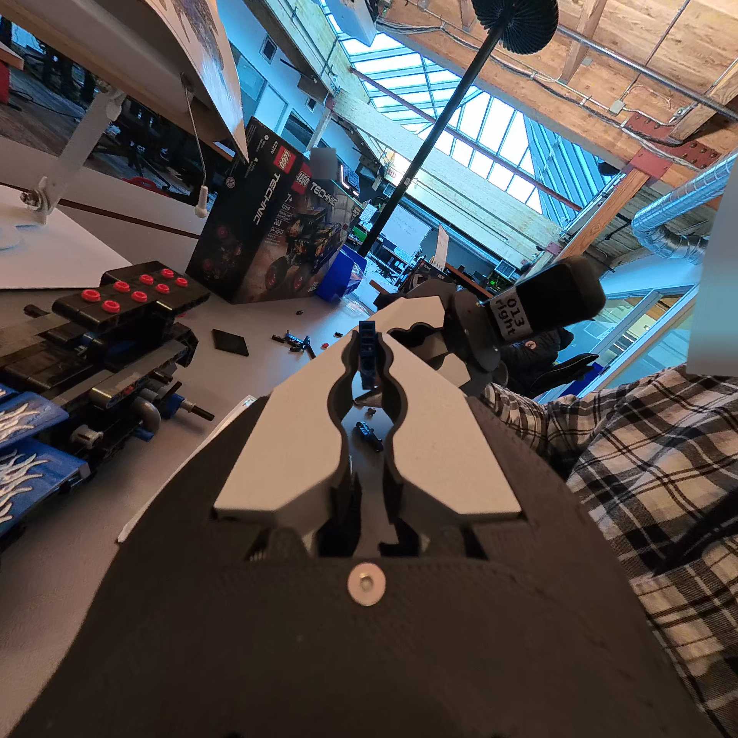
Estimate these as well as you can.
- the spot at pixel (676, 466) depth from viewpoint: 9 in
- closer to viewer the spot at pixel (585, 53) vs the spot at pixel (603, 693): The spot at pixel (603, 693)
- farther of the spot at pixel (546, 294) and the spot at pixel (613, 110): The spot at pixel (613, 110)
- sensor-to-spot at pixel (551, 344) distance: 60 in
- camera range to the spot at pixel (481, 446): 3 in
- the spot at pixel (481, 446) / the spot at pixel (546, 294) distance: 8 in
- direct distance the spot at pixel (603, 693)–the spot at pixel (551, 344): 69 in
